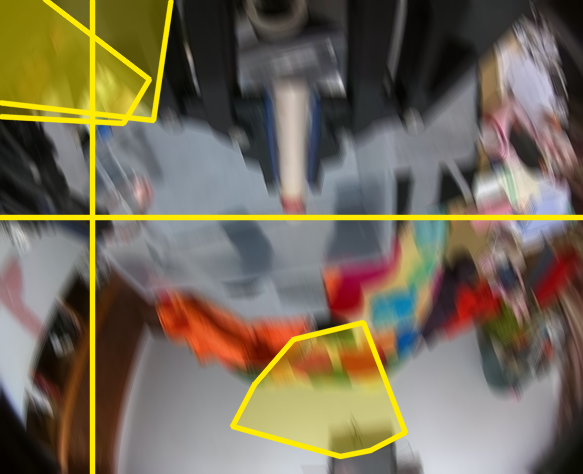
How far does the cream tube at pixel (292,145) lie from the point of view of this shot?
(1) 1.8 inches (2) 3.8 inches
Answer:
(2) 3.8 inches
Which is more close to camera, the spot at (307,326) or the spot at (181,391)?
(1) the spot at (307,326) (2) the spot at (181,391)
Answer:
(1) the spot at (307,326)
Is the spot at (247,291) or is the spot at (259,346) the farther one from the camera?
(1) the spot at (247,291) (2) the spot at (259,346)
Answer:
(2) the spot at (259,346)
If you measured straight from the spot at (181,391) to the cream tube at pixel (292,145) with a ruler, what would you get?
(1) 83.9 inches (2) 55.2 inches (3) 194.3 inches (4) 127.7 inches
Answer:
(1) 83.9 inches
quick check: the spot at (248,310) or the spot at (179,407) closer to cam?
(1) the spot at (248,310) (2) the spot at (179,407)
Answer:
(1) the spot at (248,310)
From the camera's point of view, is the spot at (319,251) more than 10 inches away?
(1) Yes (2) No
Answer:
(2) No
